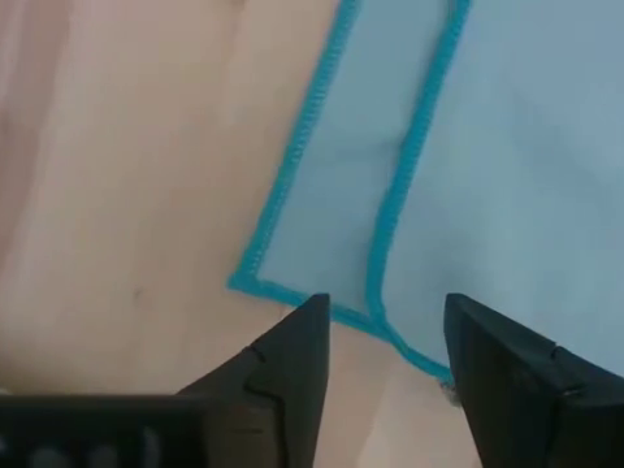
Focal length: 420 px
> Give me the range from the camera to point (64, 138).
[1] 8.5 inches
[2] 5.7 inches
2
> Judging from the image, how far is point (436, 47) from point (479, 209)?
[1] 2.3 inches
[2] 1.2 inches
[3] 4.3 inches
1
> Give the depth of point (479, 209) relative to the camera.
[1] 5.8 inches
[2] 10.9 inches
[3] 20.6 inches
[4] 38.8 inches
1
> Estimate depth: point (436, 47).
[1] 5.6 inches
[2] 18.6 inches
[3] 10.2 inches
1
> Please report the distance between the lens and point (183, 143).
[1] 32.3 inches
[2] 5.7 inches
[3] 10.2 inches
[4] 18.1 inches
2
